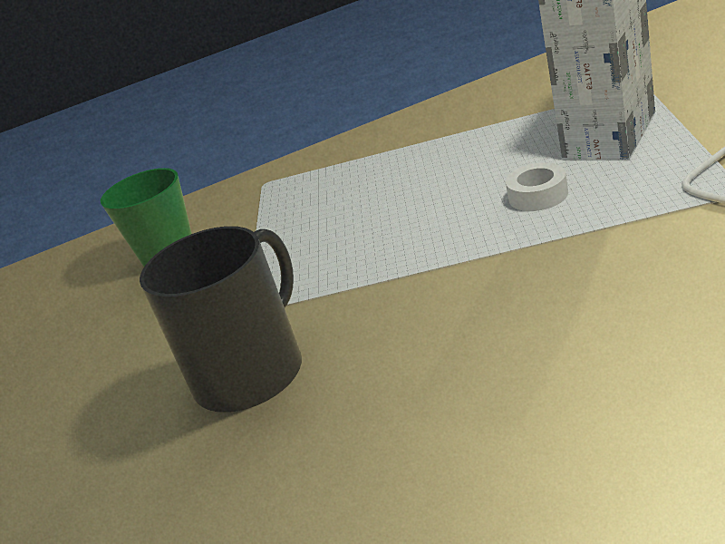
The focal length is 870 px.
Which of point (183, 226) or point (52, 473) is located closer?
point (52, 473)

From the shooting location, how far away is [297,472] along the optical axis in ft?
1.818

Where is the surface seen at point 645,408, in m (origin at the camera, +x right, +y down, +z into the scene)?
(0.171, 0.082, 0.524)

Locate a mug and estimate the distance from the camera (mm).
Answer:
(227, 316), 583 mm

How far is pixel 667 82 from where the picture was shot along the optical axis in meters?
0.897

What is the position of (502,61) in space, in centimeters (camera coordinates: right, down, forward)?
(47.6, -71.6, 295.0)

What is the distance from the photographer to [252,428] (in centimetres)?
60.2

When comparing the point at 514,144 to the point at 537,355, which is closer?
the point at 537,355

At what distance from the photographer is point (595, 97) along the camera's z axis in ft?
2.486

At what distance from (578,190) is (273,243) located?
27.7cm

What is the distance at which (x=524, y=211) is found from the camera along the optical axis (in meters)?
0.750

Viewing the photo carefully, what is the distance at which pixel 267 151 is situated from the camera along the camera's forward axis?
280.8 centimetres

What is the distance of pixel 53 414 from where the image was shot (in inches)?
26.68

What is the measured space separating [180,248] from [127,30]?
11.192 feet

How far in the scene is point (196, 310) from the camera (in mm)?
576

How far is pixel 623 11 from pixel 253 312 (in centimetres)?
40.6

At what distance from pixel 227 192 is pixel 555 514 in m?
0.579

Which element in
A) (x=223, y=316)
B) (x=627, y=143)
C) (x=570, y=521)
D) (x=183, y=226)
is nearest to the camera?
(x=570, y=521)
